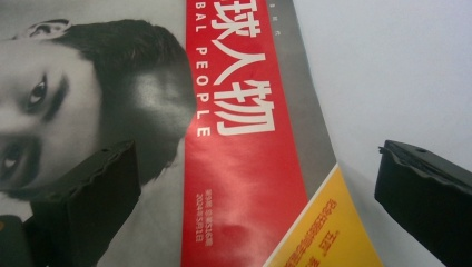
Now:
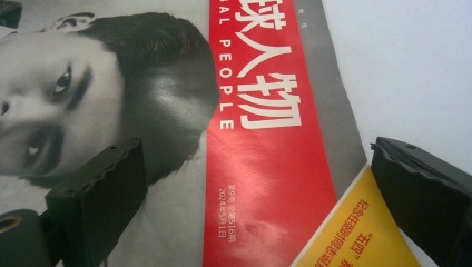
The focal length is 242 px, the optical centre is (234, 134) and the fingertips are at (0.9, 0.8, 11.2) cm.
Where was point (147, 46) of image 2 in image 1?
[124, 54]
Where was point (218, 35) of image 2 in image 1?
[195, 42]
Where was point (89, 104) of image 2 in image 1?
[66, 114]
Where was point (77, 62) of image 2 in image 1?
[52, 72]
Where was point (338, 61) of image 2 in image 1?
[311, 67]
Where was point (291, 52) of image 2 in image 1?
[265, 59]
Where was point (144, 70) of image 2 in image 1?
[121, 79]
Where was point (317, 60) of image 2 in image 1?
[290, 67]
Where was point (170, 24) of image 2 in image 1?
[147, 31]
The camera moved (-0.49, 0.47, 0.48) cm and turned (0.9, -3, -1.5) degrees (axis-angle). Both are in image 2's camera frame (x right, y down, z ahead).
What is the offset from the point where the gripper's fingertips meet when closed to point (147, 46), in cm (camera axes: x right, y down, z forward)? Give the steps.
Same point in image 1: (124, 54)
Lens distortion: small
With the camera's turn undone = (124, 54) rotated by (-0.9, 3, 1.5) degrees = (141, 57)
Parallax in y = 57 - 46 = 11 px
Pixels from centre = 57 - 134 = -77 px
Depth = (focal length * move down - pixels from centre * move ahead) / parallax = (242 * 0.47 - (-77) * 0.48) / 11 = (113.74 - (-36.96)) / 11 = 150.7 / 11 = 13.7 cm
Right of the camera = (x - centre x) * depth / focal length = (147 - 234) * 13.7 / 242 = -4.9 cm
Down from the camera = (y - centre y) * depth / focal length = (46 - 134) * 13.7 / 242 = -5.0 cm
From the fingertips = (right, down, depth) - fingertips = (-4.9, -5.0, 13.7) - (0.9, 0.8, 11.2) = (-5.8, -5.8, 2.5) cm
Between the fingers? no
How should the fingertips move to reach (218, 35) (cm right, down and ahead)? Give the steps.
Same point in image 1: (195, 42)
Lens distortion: small
With the camera's turn undone = (195, 42) rotated by (-0.9, 3, 1.5) degrees = (210, 46)
Parallax in y = 46 - 35 = 11 px
Pixels from centre = 46 - 134 = -88 px
Depth = (focal length * move down - pixels from centre * move ahead) / parallax = (242 * 0.47 - (-88) * 0.48) / 11 = (113.74 - (-42.24)) / 11 = 155.98 / 11 = 14.2 cm
Right of the camera = (x - centre x) * depth / focal length = (218 - 234) * 14.2 / 242 = -0.9 cm
Down from the camera = (y - centre y) * depth / focal length = (35 - 134) * 14.2 / 242 = -5.8 cm
From the fingertips = (right, down, depth) - fingertips = (-0.9, -5.8, 14.2) - (0.9, 0.8, 11.2) = (-1.8, -6.6, 3.0) cm
Between the fingers? no
